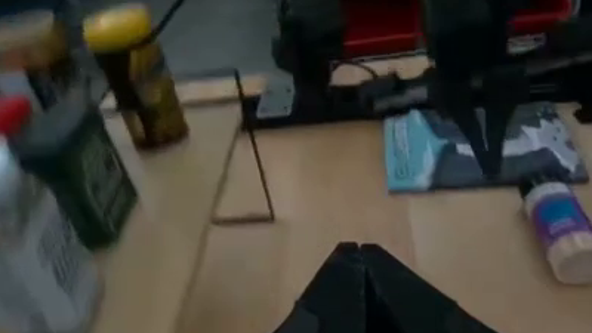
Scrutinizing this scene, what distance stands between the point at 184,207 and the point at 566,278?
323 mm

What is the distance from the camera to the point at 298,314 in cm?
7.1

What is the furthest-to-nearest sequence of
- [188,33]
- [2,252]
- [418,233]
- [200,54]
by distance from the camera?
[188,33]
[200,54]
[418,233]
[2,252]

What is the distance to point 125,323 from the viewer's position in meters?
0.266

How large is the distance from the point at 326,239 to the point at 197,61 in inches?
109.65

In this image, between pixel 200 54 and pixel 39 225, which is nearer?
pixel 39 225

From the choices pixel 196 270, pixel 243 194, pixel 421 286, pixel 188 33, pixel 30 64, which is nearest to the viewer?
pixel 421 286

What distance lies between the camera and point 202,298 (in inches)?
18.25

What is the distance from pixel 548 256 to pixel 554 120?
9.72 inches

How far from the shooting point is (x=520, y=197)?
499 millimetres

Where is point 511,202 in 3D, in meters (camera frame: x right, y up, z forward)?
(0.229, -0.038, 0.497)

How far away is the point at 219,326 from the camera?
1.415 feet

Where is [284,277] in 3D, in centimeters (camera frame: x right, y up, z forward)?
(-1.0, -10.9, 46.6)

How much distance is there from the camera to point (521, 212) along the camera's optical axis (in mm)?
482

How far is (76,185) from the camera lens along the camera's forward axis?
28.6 centimetres

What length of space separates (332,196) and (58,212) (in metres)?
0.346

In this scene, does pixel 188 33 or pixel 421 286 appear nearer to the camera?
pixel 421 286

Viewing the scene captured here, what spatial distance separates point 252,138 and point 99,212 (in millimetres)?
383

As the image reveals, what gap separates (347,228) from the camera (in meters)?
0.506

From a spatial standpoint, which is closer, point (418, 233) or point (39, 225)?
point (39, 225)

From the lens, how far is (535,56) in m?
0.354

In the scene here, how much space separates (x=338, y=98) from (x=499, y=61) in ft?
1.155

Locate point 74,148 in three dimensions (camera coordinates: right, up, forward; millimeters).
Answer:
(-129, 10, 286)
